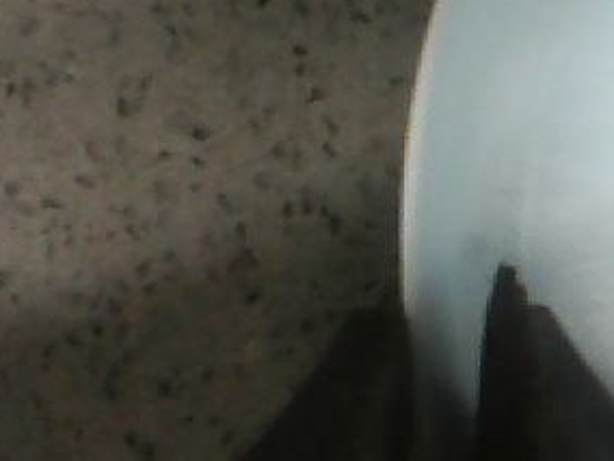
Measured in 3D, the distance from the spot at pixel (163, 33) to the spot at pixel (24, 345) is 1.6 inches.
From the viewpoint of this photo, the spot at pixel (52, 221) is 5.4 inches away.
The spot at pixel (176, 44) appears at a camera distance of 5.3 inches.
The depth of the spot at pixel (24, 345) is 5.4 inches.
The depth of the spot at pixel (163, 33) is 5.3 inches.
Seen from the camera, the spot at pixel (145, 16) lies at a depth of 5.3 inches.
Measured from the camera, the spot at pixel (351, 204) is 5.2 inches away.
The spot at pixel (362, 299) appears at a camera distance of 5.2 inches.
